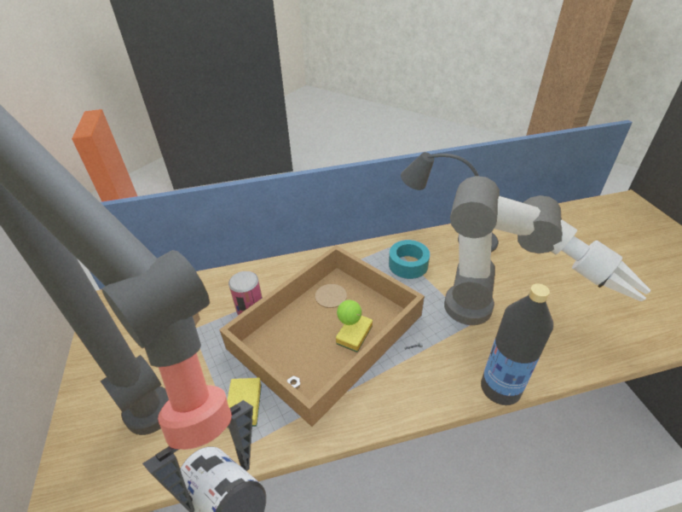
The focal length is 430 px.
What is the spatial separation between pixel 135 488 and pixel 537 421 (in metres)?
1.377

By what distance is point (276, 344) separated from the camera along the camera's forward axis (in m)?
1.055

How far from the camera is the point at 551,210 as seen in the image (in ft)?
3.170

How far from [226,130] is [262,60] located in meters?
0.480

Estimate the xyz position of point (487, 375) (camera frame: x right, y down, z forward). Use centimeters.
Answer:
(31.0, 25.4, 91.2)

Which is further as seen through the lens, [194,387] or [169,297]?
[194,387]

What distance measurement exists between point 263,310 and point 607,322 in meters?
0.862

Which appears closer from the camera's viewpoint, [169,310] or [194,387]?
[169,310]

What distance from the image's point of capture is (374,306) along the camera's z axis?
44.74 inches

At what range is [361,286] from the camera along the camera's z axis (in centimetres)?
119.4

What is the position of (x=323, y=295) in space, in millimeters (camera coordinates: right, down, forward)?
(-47, 107, 1166)

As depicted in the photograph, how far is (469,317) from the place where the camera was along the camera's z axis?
3.489 feet

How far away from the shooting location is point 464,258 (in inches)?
38.97

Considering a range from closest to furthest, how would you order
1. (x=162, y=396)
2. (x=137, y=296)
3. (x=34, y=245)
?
(x=137, y=296) < (x=34, y=245) < (x=162, y=396)

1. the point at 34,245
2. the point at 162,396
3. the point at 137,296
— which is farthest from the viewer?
the point at 162,396

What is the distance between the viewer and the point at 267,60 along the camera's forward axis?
2.480 meters

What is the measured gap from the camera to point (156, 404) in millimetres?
896

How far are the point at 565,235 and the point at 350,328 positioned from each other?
53.1cm

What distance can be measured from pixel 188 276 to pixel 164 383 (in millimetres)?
132

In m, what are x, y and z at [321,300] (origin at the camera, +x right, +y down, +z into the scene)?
(-0.051, 0.120, 1.152)

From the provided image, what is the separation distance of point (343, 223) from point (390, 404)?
678mm

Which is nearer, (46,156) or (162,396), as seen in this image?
(46,156)

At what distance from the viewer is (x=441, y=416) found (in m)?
0.908
